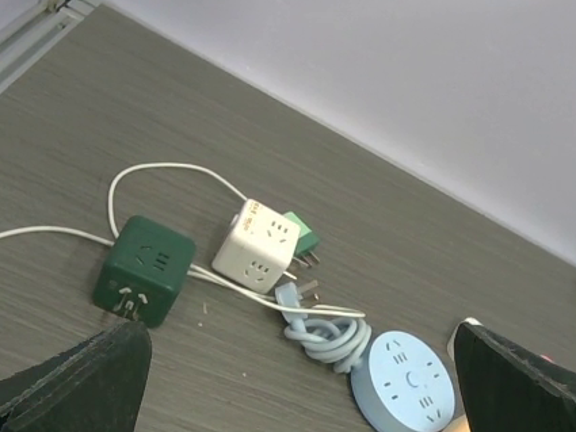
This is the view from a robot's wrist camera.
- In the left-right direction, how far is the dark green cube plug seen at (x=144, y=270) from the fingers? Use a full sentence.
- The off-center distance of the dark green cube plug seen at (x=144, y=270) from the gripper centerline is 11.5 cm to the left.
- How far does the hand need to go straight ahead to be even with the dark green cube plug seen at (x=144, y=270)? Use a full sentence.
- Depth-wise, along the approach, the dark green cube plug seen at (x=144, y=270) lies in front of the fingers by 16.2 cm.
